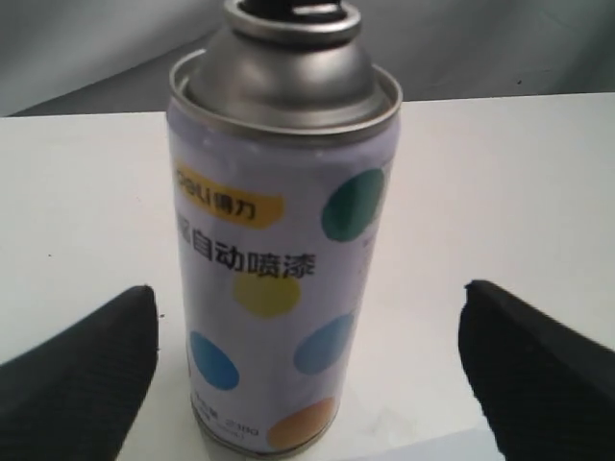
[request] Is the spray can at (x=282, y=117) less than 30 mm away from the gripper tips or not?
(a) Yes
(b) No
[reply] (b) No
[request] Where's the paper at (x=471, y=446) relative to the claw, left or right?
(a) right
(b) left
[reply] (a) right
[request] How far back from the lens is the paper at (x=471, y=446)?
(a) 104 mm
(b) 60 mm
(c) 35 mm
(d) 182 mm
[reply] (d) 182 mm
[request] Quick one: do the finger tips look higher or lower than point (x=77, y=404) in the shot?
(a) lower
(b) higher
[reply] (b) higher
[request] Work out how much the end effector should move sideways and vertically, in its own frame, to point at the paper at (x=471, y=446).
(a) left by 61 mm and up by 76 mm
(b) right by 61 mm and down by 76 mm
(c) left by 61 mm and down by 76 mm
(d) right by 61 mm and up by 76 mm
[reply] (b) right by 61 mm and down by 76 mm
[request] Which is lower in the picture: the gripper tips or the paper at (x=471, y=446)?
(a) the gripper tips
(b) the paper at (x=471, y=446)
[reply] (b) the paper at (x=471, y=446)
